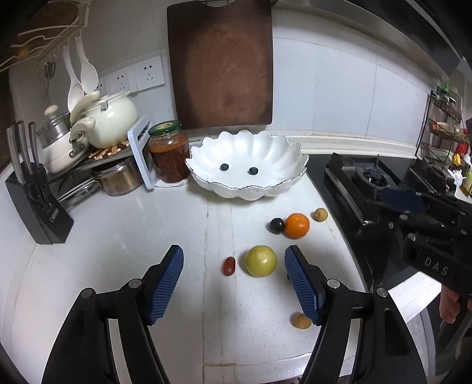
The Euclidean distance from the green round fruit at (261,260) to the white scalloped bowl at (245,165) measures 30 cm.
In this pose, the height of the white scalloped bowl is 7 cm.
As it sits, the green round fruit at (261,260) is 4 cm tall.
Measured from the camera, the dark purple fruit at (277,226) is 31 cm away.
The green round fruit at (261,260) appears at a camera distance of 24 cm.
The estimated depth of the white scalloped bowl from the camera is 48 cm.
